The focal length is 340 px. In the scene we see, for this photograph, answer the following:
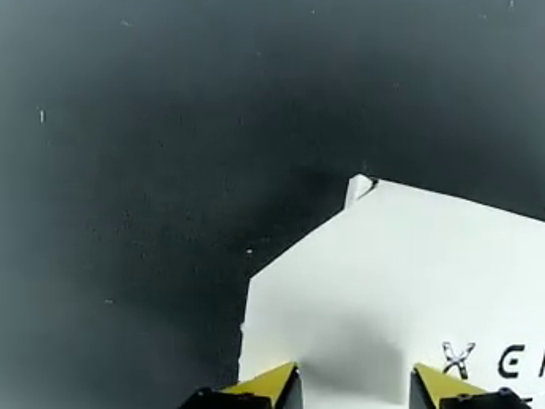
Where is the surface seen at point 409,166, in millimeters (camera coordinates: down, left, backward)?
(-19, -63, -146)

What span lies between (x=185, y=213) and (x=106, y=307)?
0.07m

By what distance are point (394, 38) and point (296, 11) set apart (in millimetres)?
51

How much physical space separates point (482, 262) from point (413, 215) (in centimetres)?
3.3

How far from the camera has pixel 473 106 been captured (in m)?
0.14

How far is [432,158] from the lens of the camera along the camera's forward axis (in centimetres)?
14.5

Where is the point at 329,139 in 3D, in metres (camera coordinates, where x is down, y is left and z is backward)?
(-0.030, -0.025, -0.150)

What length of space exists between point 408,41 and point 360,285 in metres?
0.12

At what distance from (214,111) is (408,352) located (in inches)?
5.26

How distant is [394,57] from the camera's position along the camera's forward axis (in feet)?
0.47

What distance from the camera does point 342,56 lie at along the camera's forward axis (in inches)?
5.82

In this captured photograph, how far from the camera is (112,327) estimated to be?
0.549 feet

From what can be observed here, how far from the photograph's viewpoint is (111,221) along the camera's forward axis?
16.4cm

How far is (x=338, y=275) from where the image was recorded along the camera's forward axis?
103 millimetres

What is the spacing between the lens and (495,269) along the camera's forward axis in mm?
99

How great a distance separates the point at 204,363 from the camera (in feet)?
0.53

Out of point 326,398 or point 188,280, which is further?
point 188,280

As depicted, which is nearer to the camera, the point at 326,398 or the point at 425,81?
the point at 326,398

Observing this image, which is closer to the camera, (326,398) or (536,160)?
(326,398)

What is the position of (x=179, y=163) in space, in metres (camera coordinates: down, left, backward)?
(-0.020, 0.046, -0.159)

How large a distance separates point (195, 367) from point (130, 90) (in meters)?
0.15
